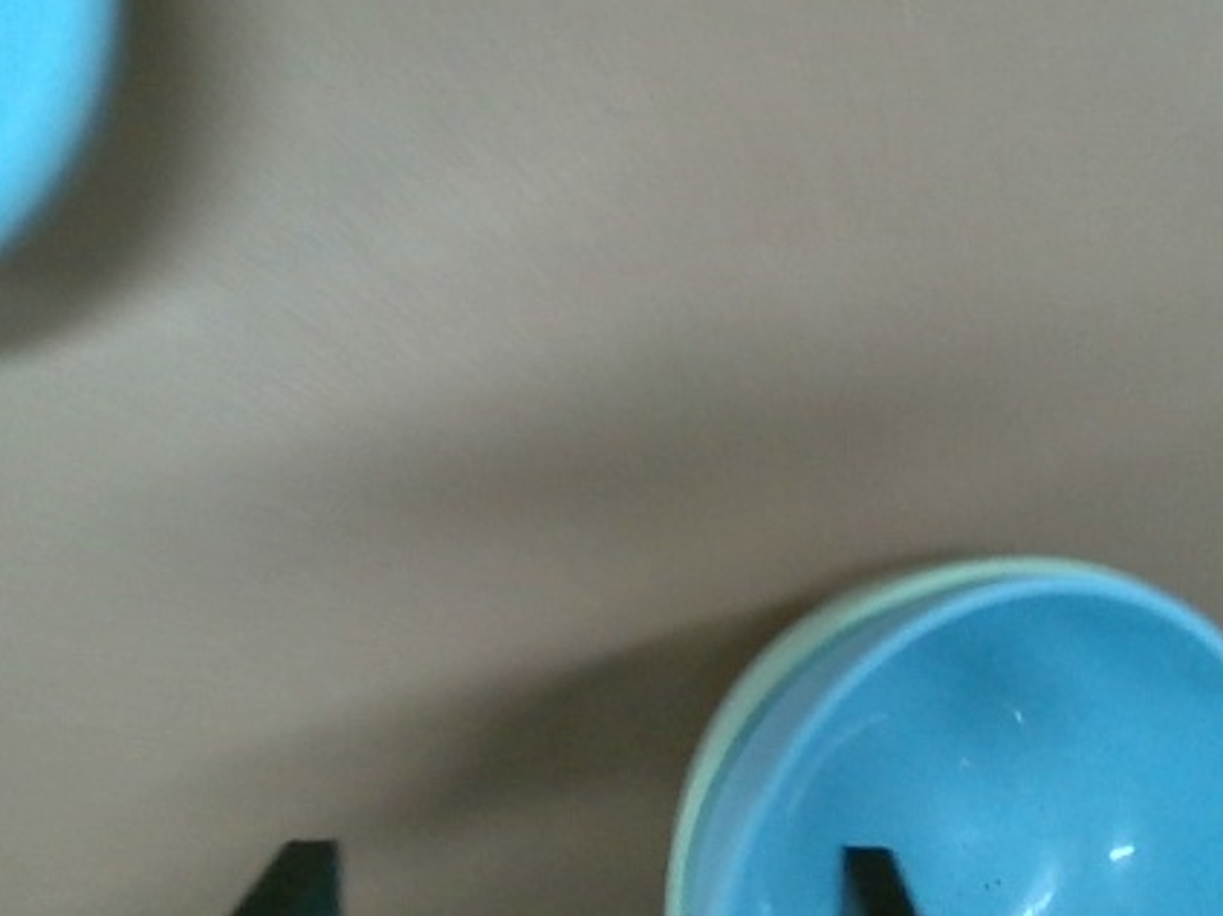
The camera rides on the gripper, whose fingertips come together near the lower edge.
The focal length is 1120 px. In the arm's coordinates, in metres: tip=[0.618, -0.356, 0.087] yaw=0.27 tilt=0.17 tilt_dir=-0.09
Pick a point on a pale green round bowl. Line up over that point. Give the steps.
Pale green round bowl: at (709, 767)
Going straight down, the gripper lands at: (549, 679)
Gap right in the picture ≈ 0.033 m
Gap up in the picture ≈ -0.016 m
Picture right, in the arm's axes = (cos(yaw), sin(yaw)) = (cos(0.27), sin(0.27)) = (0.964, 0.267)
Picture up, in the arm's axes = (-sin(yaw), cos(yaw)) = (-0.267, 0.964)
Move = gap right * picture right + gap up * picture up = 0.033 * (0.964, 0.267) + (-0.016) * (-0.267, 0.964) = (0.036, -0.007) m
Goal = tip + move = (0.618, -0.356) + (0.036, -0.007) = (0.654, -0.363) m
Distance to move = sqrt(0.036^2 + (-0.007)^2) = 0.037 m
Lined up before the move (within 0.02 m)? 0.037 >= 0.02, so no
